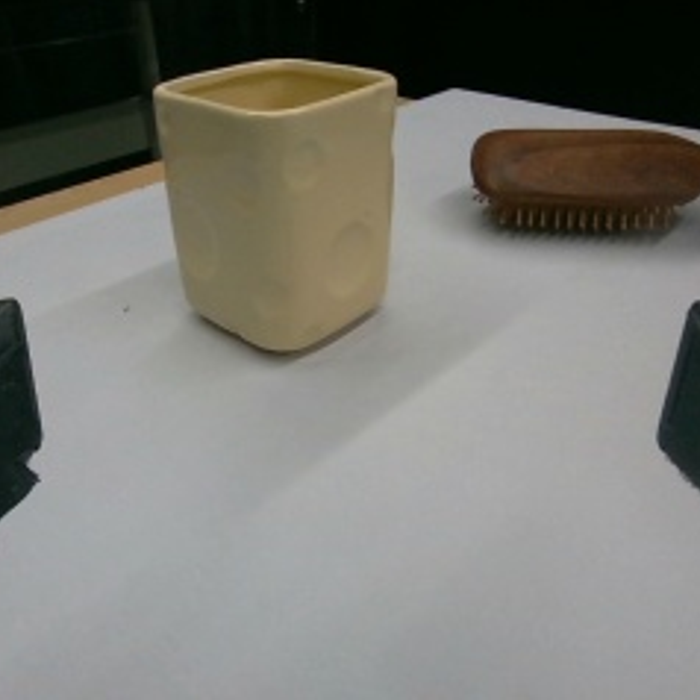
(1) I need the length of the cup.
(A) 13.9 cm (B) 7.2 cm
Solution: (A)
(2) Judging by the image, how wide do you think the cup is?
(A) 9.5 cm (B) 4.8 cm (C) 2.4 cm
Solution: (A)
(3) Which is nearer to us in this shot, the bristled brush or the cup?
(A) the bristled brush (B) the cup
Solution: (B)
(4) What's the 3D distance the cup at (x=272, y=125) to the bristled brush at (x=563, y=177)?
(A) 21.8 cm (B) 6.2 cm (C) 3.3 cm (D) 11.6 cm
Solution: (A)
